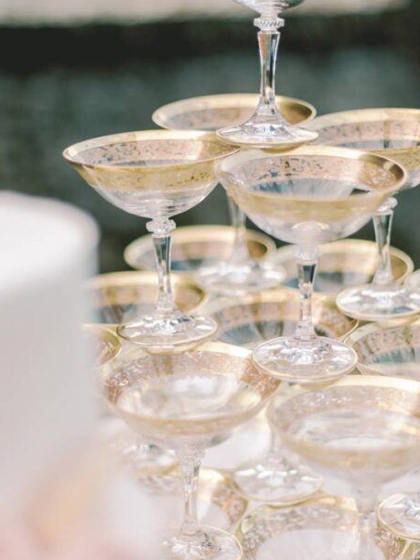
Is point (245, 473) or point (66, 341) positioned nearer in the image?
point (66, 341)

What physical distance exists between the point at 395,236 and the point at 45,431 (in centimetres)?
271

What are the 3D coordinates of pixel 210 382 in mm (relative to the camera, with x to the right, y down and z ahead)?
(0, 88, 934)

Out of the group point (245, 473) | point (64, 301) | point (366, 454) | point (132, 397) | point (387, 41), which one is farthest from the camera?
point (387, 41)

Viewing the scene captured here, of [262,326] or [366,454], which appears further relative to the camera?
[262,326]

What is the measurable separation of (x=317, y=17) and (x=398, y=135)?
1.99m

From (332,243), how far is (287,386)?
0.46 m

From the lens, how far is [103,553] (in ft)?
1.71

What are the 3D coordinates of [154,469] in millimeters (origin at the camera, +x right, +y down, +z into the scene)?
(-54, 184, 1053)

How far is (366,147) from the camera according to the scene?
3.52 ft

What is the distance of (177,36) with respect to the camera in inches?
121

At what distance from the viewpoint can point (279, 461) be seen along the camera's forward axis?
1.05m

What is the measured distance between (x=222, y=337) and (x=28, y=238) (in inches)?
22.7

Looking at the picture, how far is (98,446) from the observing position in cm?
56

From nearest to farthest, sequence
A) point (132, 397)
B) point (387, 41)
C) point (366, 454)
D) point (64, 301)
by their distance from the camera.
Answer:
point (64, 301) → point (366, 454) → point (132, 397) → point (387, 41)

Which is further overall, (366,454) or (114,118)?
(114,118)

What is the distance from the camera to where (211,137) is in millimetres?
1044

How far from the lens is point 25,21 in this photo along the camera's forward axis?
10.0 ft

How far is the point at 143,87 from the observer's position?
121 inches

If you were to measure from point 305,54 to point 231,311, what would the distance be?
6.65 ft

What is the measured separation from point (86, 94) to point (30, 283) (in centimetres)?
264

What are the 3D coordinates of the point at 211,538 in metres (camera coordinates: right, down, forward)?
(0.00, 0.22, 0.91)

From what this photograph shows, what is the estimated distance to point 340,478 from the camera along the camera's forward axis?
2.49 ft
